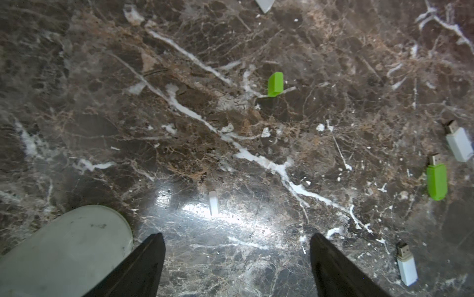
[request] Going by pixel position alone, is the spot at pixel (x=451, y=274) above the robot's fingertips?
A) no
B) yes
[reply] A
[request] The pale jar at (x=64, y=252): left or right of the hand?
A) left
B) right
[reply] A
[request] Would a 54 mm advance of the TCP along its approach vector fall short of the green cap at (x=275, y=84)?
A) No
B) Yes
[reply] B
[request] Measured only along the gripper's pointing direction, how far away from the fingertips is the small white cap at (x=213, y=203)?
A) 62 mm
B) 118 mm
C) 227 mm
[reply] A
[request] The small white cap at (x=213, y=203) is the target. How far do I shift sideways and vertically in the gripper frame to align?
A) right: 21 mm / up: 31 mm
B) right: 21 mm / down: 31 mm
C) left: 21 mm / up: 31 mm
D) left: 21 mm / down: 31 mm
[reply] D
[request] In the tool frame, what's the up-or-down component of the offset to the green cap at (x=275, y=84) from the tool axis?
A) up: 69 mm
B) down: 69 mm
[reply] A
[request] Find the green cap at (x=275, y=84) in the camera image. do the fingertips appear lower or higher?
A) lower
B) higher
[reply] A
